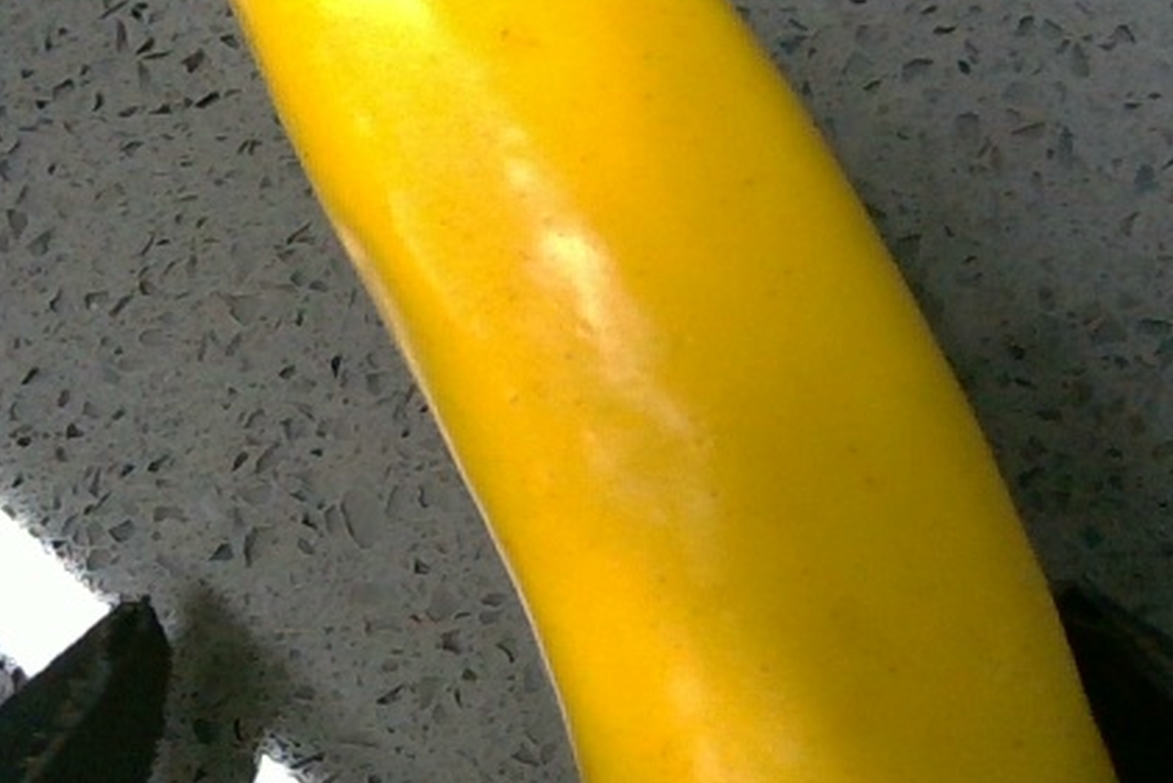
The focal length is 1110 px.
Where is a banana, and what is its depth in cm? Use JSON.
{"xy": [723, 455], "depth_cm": 7.3}
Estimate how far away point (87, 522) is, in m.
0.115
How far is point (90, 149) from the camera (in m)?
0.123
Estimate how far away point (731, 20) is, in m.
0.084
